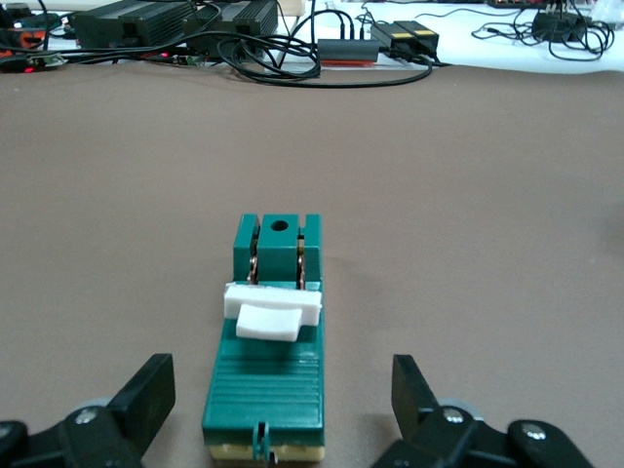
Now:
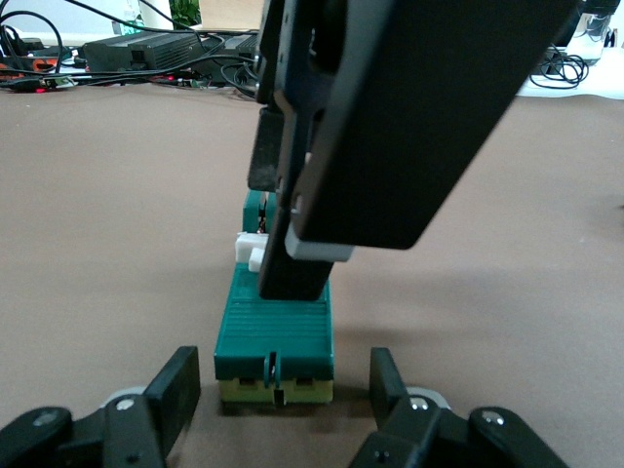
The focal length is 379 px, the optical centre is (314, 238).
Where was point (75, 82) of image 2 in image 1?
[65, 59]
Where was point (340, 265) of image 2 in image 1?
[335, 295]
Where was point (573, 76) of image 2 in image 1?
[596, 45]
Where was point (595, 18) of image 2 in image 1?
out of view
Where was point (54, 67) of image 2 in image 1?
[42, 42]
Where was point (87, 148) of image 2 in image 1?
[78, 144]
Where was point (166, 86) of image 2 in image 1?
[160, 64]
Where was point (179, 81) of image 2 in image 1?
[174, 58]
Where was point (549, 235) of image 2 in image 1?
[558, 253]
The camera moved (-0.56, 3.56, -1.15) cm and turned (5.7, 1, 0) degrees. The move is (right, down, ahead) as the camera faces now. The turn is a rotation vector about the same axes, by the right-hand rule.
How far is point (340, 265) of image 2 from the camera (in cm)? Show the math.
Same point in image 1: (335, 295)
Lens distortion: small
Without the rotation = (335, 295) rotated by (-5.7, -1, 0) degrees = (329, 334)
Parallax in y = 334 − 265 = 69 px
Pixels from centre = 334 − 238 = 96 px
Depth = (focal length × move down − pixels from centre × move ahead) ÷ parallax = (379 × 3.56 − 96 × (-1.15)) ÷ 69 = (1349.24 − (-110.4)) ÷ 69 = 1459.64 ÷ 69 = 21.2 cm
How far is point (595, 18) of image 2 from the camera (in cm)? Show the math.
Same point in image 1: out of view, so can't triangulate
Estimated depth ≈ 82.4 cm
